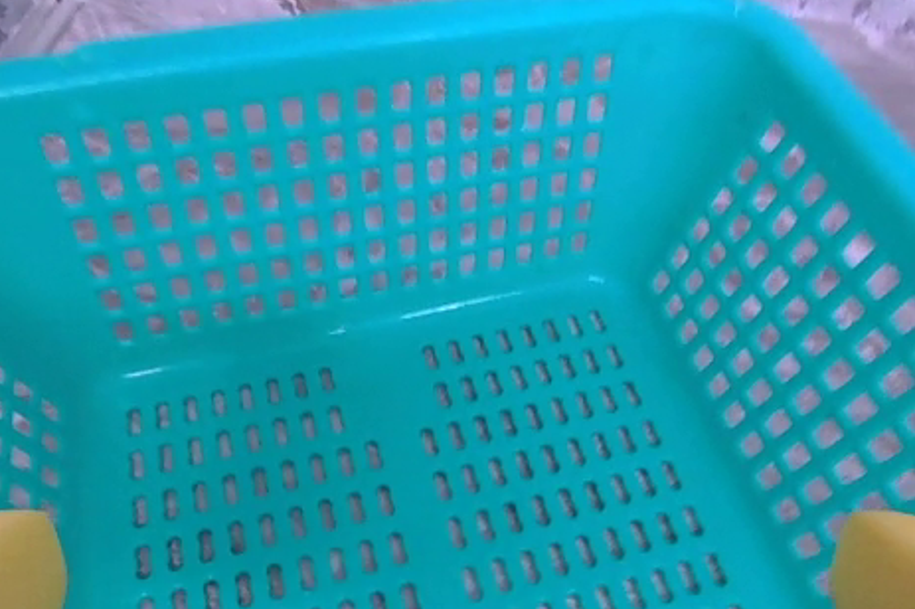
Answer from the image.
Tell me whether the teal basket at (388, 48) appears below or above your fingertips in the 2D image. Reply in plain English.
The teal basket at (388, 48) appears above the fingertips in the 2D image.

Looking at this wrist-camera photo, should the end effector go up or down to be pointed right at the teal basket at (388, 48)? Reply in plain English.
To face the teal basket at (388, 48) head-on, the arm should shift in its camera frame up.

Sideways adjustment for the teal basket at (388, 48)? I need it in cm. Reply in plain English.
Laterally, the teal basket at (388, 48) lies away from the gripper tips by 1.5 centimetres left.

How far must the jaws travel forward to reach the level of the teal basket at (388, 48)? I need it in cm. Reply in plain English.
In the pointing direction, the distance still to close between the jaws and the teal basket at (388, 48) is 14.4 centimetres.

